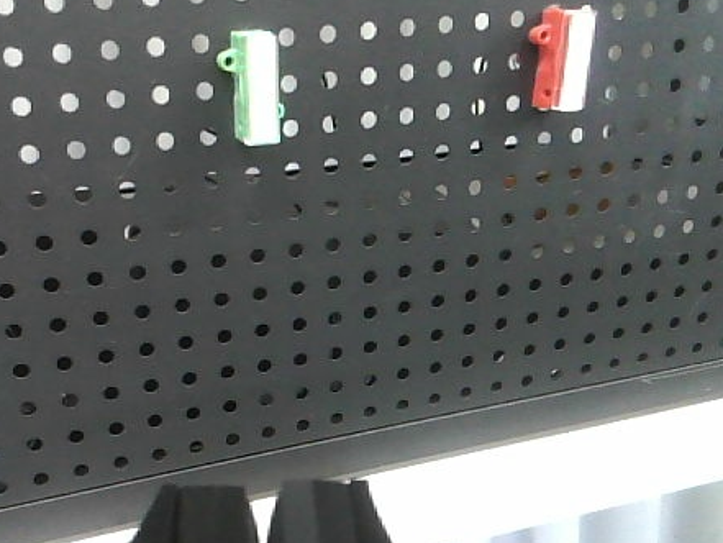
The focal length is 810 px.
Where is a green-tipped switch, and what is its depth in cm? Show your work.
Location: (250, 59)
Opposite edges: (245, 29), (254, 145)
Span in the image = √((254 − 245)² + (145 − 29)²) = 116 px
Real span ≈ 3.9 cm
Depth = focal length × real span / span in the image = 810 × 3.9 / 116 = 27.2 cm
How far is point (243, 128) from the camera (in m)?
0.288
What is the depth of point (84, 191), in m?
0.295
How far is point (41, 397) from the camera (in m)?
0.312
